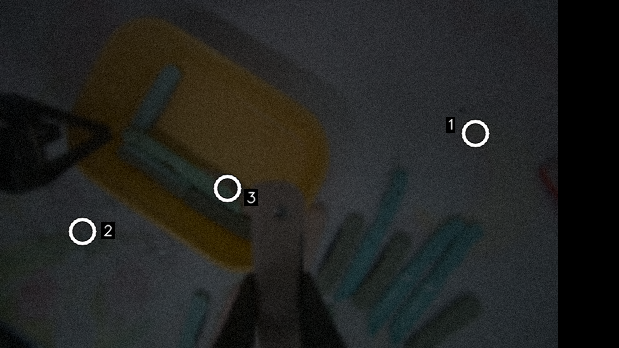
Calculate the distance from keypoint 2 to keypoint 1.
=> The distance from keypoint 2 to keypoint 1 is 512 mm.
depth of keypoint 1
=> Along the camera's viewing axis, keypoint 1 is 250 mm out.
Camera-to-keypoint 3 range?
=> The depth at keypoint 3 is 237 mm.
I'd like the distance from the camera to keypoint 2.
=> The camera is separated from keypoint 2 by 264 mm.
